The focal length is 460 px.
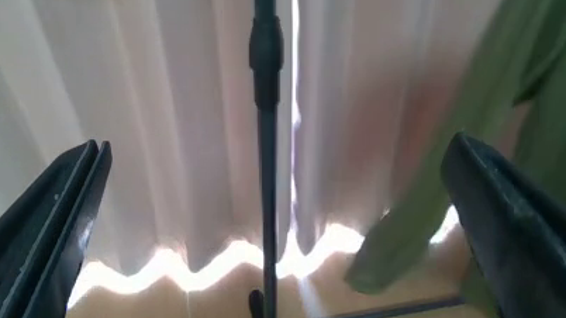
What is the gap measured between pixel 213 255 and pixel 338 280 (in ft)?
1.021

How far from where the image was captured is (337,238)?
1.173 meters

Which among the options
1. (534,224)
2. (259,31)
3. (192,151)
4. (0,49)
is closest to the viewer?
(534,224)

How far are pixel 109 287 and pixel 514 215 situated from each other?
3.774 feet

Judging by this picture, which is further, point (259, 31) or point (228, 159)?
point (228, 159)

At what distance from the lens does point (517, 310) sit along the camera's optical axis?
109 millimetres

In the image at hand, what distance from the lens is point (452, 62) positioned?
85.1cm

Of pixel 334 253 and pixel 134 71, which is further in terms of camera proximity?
pixel 334 253

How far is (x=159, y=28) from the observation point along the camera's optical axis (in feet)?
2.246

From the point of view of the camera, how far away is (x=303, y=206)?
1030mm

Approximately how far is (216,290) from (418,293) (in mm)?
476

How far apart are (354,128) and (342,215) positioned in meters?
0.284

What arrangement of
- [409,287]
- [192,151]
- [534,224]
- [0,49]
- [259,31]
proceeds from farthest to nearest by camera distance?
1. [409,287]
2. [192,151]
3. [0,49]
4. [259,31]
5. [534,224]

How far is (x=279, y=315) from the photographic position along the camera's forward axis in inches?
41.54

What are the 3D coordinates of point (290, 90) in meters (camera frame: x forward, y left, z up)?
(0.818, -0.010, 0.120)

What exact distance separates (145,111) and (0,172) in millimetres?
304

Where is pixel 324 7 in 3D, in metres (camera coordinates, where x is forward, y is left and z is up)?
(0.715, -0.060, 0.229)

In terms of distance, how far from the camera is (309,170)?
3.132ft

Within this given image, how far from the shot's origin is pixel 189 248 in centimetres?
107.7

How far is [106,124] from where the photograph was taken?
0.801 m

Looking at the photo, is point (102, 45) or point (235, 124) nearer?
point (102, 45)

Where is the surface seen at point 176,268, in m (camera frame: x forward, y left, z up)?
(1.131, 0.269, -0.272)

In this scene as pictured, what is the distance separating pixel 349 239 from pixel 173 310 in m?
0.465
